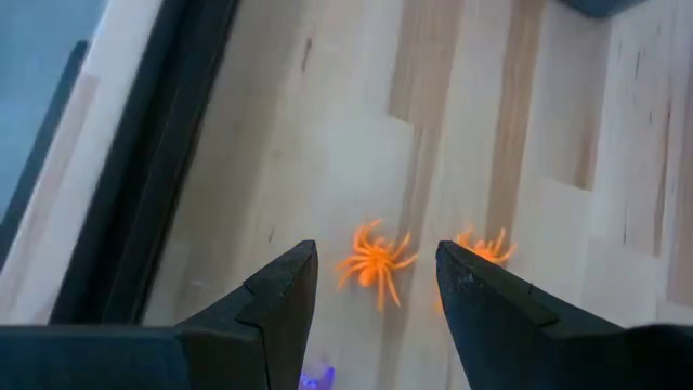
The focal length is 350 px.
- How far into the scene is the orange spider at <374, 262>, counting from the camera? Report lengths in cm.
= 14.0
- how far away is the orange spider at <374, 262> from the black frame rail at <141, 184>
Report lengths in cm.
= 8.7
- Estimate the camera's range to the black frame rail at <141, 184>. Report lengths in cm.
= 11.2
- Depth to pixel <436, 364>, please. Report lengths in cm.
= 14.4
